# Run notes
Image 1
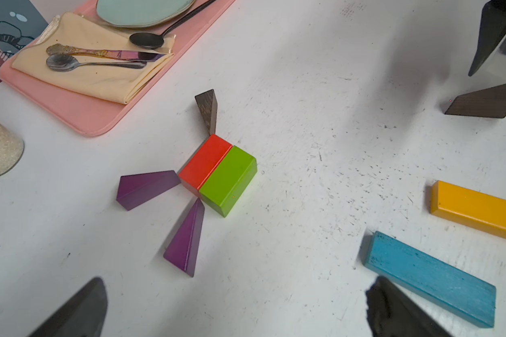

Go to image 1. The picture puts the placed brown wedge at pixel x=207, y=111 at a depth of 32.7 cm.
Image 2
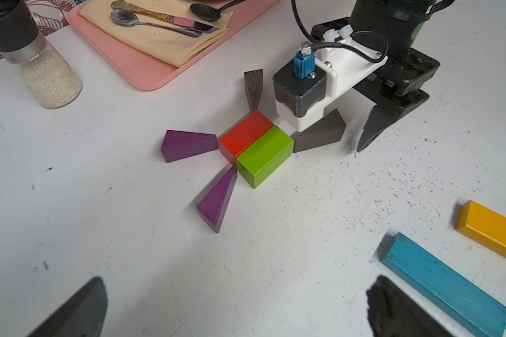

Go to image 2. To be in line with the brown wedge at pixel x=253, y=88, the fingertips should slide 2.2 cm right.
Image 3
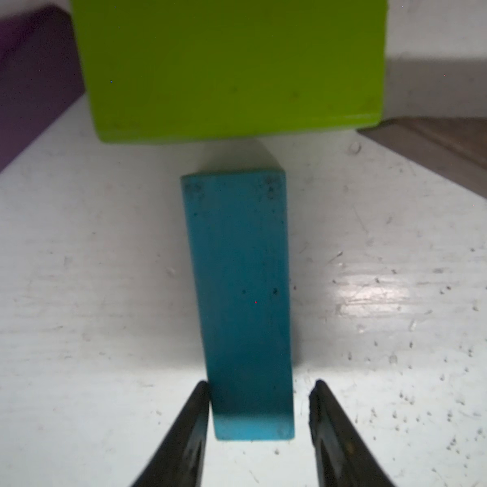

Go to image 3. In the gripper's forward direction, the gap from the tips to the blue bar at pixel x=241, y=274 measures 0.6 cm.
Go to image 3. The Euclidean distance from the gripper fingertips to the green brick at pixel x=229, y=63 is 9.3 cm.
